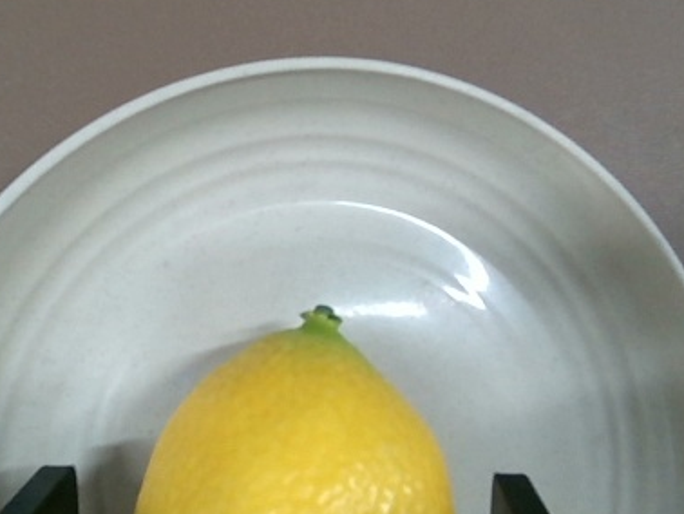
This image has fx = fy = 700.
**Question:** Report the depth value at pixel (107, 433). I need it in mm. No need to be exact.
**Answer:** 156mm

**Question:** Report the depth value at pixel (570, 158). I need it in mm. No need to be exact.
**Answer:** 170mm

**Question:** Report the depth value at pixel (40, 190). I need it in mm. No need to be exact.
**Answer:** 142mm

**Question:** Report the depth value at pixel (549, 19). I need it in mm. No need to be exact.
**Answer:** 206mm

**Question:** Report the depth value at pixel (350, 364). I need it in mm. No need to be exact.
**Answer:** 138mm

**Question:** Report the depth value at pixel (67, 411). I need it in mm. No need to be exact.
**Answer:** 153mm

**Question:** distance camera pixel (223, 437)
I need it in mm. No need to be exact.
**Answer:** 123mm

